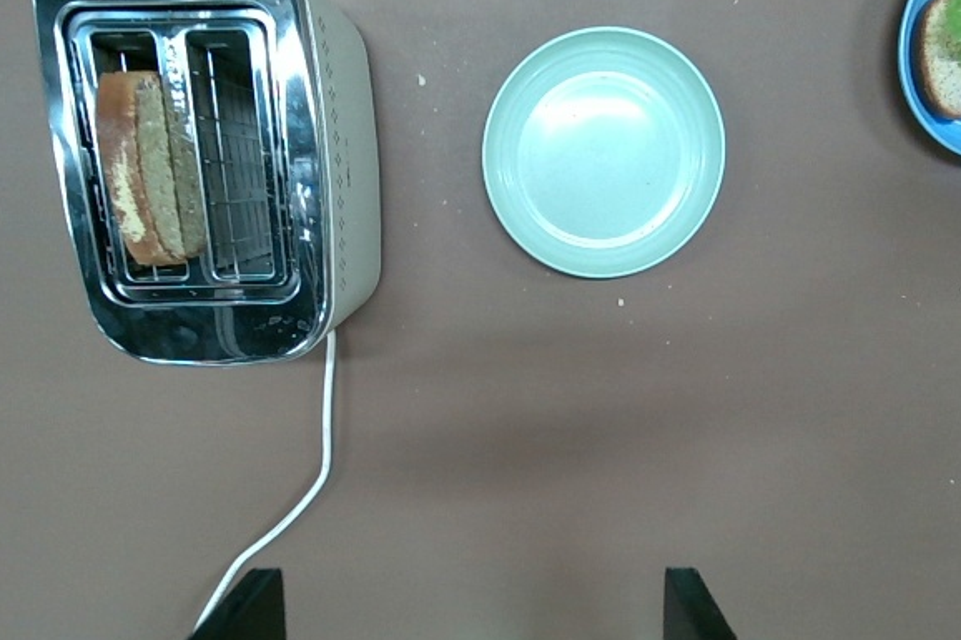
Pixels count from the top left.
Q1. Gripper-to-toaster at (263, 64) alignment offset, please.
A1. Left: 132 millimeters, up: 197 millimeters.

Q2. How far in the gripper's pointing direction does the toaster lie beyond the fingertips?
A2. ~211 millimeters.

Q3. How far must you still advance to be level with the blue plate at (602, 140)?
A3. ~391 millimeters.

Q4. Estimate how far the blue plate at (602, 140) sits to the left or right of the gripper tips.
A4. Right: 81 millimeters.

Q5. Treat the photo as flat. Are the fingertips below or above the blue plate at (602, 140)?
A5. Below.

